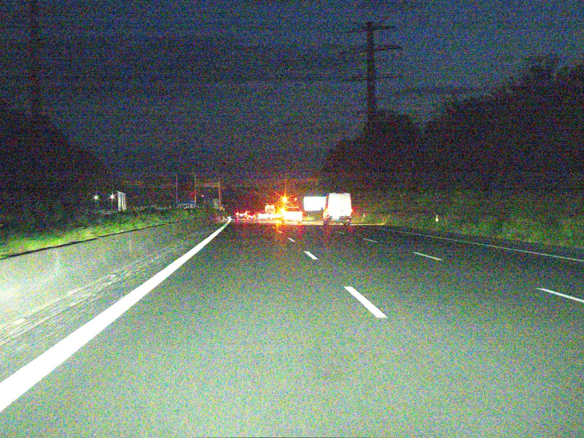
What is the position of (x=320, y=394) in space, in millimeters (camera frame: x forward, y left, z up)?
(10088, -227, -1406)

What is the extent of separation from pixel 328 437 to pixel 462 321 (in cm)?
835

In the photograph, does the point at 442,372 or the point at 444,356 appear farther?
the point at 444,356

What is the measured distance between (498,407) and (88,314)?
8.77 metres

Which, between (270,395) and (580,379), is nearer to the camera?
(270,395)

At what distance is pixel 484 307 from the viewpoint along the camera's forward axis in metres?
18.5

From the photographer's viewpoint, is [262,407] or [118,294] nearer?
[262,407]

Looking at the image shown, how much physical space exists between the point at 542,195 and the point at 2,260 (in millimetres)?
57195

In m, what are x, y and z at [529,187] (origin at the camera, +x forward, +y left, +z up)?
(73.18, -13.87, 1.83)

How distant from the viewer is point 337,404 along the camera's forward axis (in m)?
9.56

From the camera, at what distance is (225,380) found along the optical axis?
426 inches

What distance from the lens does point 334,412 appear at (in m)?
9.05

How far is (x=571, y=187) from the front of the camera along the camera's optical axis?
65475 mm

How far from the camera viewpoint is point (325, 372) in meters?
11.4

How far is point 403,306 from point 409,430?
10026 mm

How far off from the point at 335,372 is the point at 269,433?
305cm

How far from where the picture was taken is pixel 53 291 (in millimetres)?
18542

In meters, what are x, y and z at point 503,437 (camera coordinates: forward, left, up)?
(8.35, -1.41, -1.44)

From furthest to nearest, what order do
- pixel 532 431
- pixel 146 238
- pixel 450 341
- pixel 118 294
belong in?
pixel 146 238 → pixel 118 294 → pixel 450 341 → pixel 532 431

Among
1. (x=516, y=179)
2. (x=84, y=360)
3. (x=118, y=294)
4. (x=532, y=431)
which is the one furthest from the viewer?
(x=516, y=179)

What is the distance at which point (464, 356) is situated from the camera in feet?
42.2

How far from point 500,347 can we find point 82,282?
963cm

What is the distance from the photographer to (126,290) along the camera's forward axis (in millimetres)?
21562
